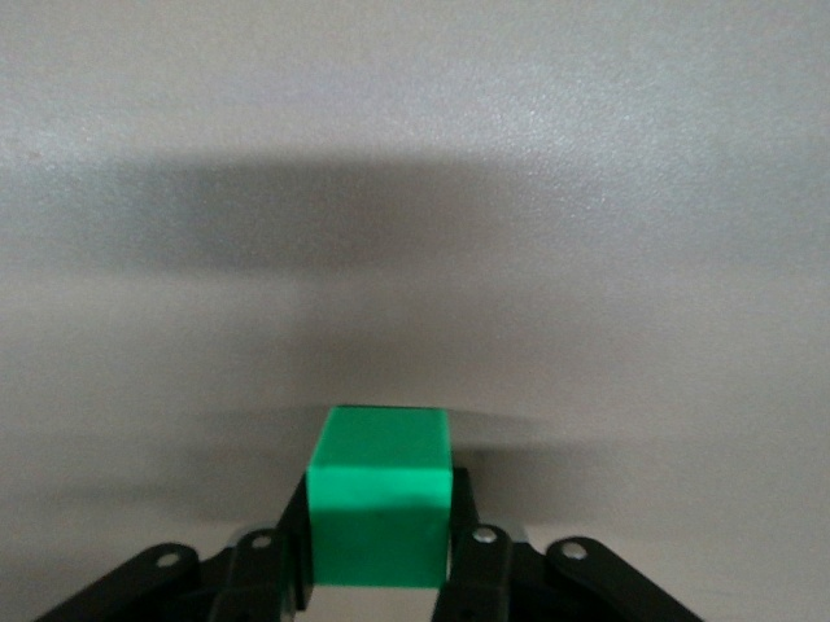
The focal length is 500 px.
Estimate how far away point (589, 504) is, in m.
0.159
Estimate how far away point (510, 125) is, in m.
0.129
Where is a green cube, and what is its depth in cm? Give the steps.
Location: (379, 482)
Edge pixels: (379, 407), (379, 585)
Size in pixels = 585 − 407 = 178 px
Physical size ≈ 4.7 cm
Distance from the camera = focal length × physical size ÷ size in pixels = 500 × 4.7 ÷ 178 = 13.2 cm
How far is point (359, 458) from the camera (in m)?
0.129
